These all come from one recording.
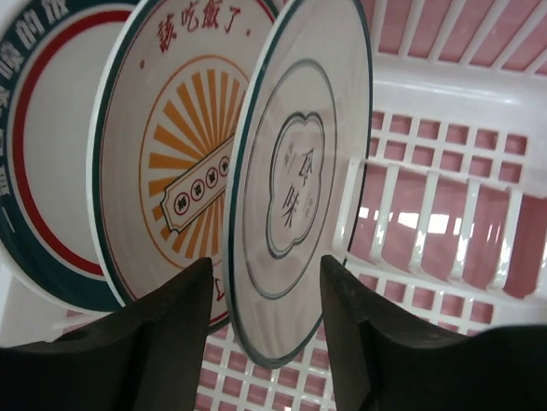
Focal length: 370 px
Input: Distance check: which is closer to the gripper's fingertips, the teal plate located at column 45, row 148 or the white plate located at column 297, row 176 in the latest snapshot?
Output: the white plate
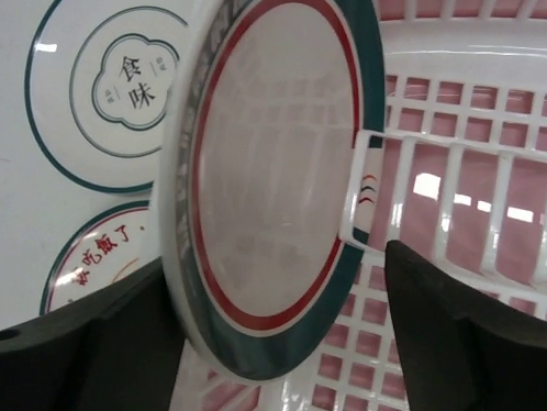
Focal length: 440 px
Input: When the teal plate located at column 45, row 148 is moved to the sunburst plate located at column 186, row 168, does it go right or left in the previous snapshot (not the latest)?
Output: right
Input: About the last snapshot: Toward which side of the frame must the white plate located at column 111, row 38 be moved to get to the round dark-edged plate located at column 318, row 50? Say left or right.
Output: right
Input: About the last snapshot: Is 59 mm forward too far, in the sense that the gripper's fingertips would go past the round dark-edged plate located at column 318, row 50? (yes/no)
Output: no
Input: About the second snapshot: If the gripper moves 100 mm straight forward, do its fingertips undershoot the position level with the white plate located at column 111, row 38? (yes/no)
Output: yes
